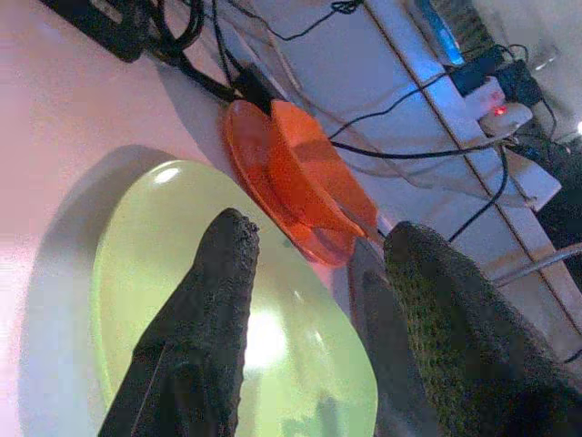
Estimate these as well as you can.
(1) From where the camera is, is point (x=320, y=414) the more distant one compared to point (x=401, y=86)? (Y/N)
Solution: N
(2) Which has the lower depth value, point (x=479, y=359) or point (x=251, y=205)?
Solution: point (x=479, y=359)
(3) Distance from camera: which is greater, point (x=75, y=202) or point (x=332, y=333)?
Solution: point (x=332, y=333)
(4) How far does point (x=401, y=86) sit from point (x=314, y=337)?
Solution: 0.400 m
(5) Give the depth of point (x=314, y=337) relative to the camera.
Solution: 0.303 m
